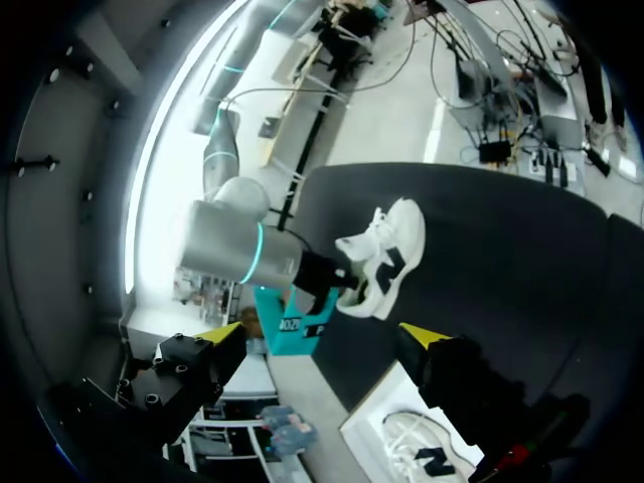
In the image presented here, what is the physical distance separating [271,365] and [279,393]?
1.668 ft

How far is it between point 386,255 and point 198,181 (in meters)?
3.083

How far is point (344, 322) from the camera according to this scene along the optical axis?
0.603m

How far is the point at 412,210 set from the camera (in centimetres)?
41.6

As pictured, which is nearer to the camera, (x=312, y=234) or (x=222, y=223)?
(x=222, y=223)

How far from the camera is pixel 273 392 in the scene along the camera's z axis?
2.567 m

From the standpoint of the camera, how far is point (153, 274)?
2.694 m

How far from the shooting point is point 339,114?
271.5cm

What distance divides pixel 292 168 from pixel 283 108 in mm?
1006

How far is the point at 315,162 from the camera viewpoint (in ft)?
9.857

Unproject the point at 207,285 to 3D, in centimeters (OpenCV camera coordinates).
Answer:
(-187.3, 61.0, 306.0)

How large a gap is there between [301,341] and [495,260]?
60.8cm

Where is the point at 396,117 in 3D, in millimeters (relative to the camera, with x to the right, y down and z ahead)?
(720, -1275, 1702)

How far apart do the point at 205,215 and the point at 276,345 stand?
527 mm

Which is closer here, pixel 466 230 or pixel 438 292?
pixel 466 230

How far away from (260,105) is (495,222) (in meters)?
3.385

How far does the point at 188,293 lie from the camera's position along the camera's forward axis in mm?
3058

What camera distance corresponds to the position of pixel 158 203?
2430 mm

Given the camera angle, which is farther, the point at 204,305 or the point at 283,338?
the point at 204,305

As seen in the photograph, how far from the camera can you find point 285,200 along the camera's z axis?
3301mm

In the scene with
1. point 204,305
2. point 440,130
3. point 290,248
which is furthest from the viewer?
point 204,305

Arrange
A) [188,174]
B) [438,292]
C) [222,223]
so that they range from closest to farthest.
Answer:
[222,223] → [438,292] → [188,174]

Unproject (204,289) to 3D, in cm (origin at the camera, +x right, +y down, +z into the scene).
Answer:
(-198.9, 69.9, 313.7)
